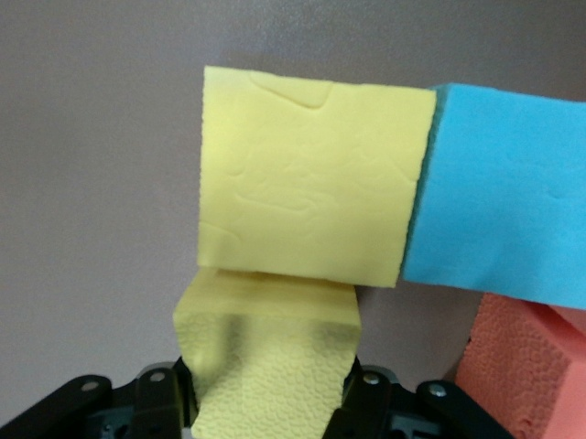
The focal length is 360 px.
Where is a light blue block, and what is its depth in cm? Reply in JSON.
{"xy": [499, 221], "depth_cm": 10.5}
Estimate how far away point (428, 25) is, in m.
0.140
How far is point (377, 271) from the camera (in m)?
0.111
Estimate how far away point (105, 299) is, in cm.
18.6
